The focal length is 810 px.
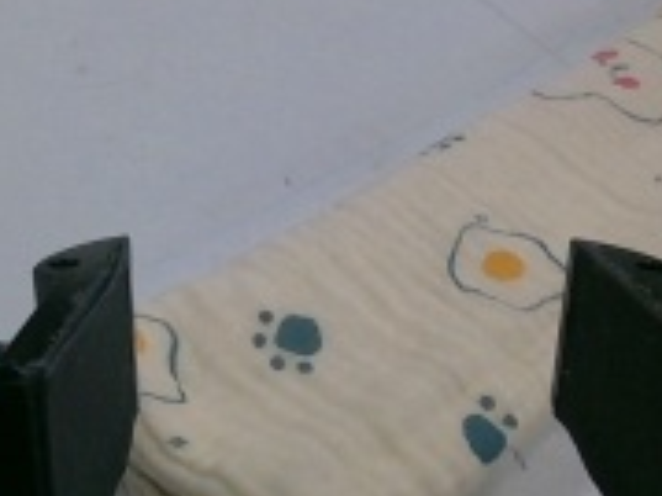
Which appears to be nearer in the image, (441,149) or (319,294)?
(319,294)

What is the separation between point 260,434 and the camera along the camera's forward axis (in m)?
0.149

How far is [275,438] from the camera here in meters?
0.148

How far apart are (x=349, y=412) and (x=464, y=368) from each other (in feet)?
0.093

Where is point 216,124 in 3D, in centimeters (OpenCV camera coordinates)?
(-3.4, -3.6, 23.5)

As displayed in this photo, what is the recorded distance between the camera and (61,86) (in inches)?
9.05

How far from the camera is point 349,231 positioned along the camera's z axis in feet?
0.635

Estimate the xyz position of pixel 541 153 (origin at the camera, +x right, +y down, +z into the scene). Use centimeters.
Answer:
(5.7, -2.6, 22.4)

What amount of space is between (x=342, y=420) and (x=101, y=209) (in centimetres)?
9.1

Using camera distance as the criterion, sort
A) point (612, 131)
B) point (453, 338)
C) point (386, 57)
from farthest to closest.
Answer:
point (386, 57) > point (612, 131) > point (453, 338)

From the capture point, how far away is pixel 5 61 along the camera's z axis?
0.231m

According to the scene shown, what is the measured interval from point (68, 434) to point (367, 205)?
0.443 feet

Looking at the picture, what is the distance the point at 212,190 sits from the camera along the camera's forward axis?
0.218 meters

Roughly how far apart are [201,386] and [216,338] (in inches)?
0.49

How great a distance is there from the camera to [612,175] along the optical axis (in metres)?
0.224

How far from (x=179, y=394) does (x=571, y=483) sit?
0.311 feet

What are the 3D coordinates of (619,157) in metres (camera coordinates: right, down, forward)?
(0.080, -0.025, 0.231)

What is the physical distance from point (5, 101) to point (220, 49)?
70 mm

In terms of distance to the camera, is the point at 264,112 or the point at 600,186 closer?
the point at 600,186

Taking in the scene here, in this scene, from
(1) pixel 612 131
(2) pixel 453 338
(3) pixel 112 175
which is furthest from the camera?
(1) pixel 612 131

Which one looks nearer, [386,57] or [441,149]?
[441,149]

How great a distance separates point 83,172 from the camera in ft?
0.693

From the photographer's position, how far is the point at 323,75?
261mm
